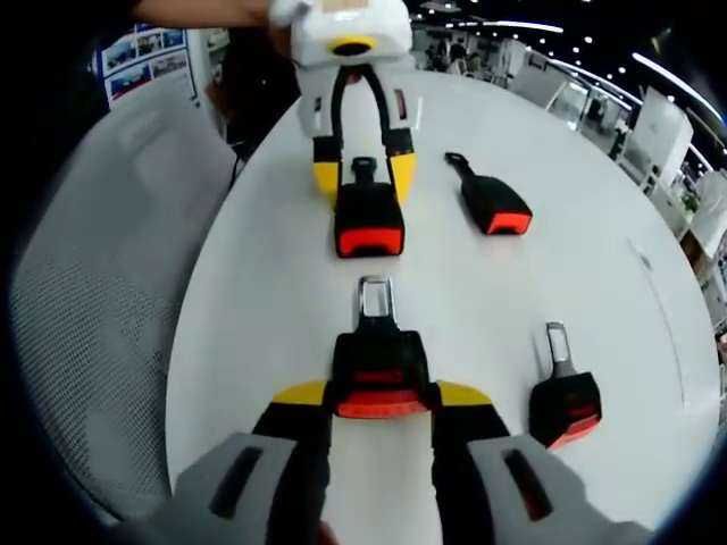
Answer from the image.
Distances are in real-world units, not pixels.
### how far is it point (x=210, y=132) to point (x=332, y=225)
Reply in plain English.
approx 237 mm

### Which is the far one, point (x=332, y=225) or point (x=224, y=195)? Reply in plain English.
Point (x=224, y=195) lies farther out.

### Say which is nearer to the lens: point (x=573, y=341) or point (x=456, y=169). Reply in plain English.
Should be point (x=573, y=341).

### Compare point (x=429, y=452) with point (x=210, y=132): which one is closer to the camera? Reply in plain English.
Point (x=429, y=452).

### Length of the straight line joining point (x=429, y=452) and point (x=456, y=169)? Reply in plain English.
Approximately 288 mm.

